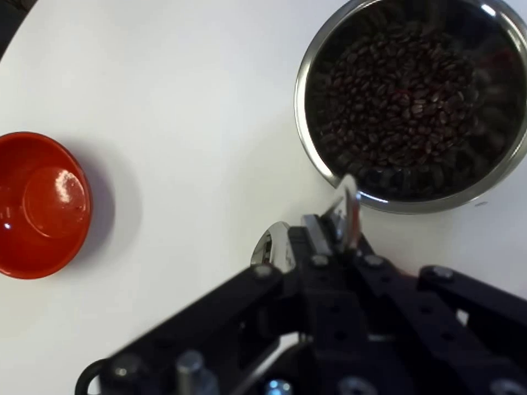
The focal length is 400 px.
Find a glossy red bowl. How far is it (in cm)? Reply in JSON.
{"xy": [24, 206], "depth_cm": 49.7}
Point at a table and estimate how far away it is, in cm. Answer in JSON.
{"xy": [181, 137], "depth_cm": 46.6}
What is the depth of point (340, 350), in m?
0.082
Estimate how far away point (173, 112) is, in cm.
46.6
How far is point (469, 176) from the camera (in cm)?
36.4
